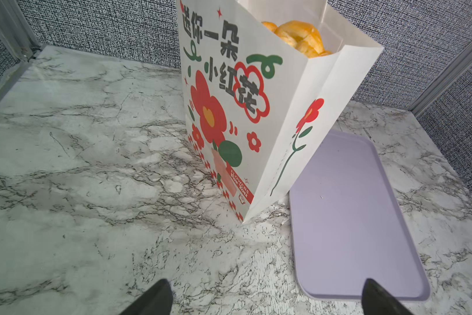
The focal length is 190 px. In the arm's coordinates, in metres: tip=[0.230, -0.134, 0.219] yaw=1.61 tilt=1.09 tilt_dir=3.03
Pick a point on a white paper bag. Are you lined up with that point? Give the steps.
White paper bag: pixel (265, 98)
Spot straight below the gripper: (219, 313)
Offset right in the image ≈ 0.003 m
Offset up in the image ≈ 0.141 m
Image right, in the arm's axes = (cos(yaw), sin(yaw)) = (cos(1.61), sin(1.61)) = (-0.039, 0.999)
Image up, in the arm's axes = (-sin(yaw), cos(yaw)) = (-0.999, -0.039)
Move = offset right × image right + offset up × image up = 0.003 × (-0.039, 0.999) + 0.141 × (-0.999, -0.039) = (-0.141, -0.003) m
Goal = tip + move = (0.230, -0.134) + (-0.141, -0.003) = (0.089, -0.137) m
Length of the move = √((-0.141)² + (-0.003)²) = 0.141 m
Lined up (within 0.02 m)? 0.141 ≥ 0.02, so no
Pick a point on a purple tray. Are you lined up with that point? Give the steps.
Purple tray: pixel (352, 239)
Spot straight below the gripper: (219, 313)
Offset right in the image ≈ 0.242 m
Offset up in the image ≈ 0.114 m
Image right, in the arm's axes = (cos(yaw), sin(yaw)) = (cos(1.61), sin(1.61)) = (-0.039, 0.999)
Image up, in the arm's axes = (-sin(yaw), cos(yaw)) = (-0.999, -0.039)
Move = offset right × image right + offset up × image up = 0.242 × (-0.039, 0.999) + 0.114 × (-0.999, -0.039) = (-0.123, 0.237) m
Goal = tip + move = (0.230, -0.134) + (-0.123, 0.237) = (0.107, 0.103) m
Length of the move = √((-0.123)² + 0.237²) = 0.267 m
Lined up (within 0.02 m)? 0.267 ≥ 0.02, so no
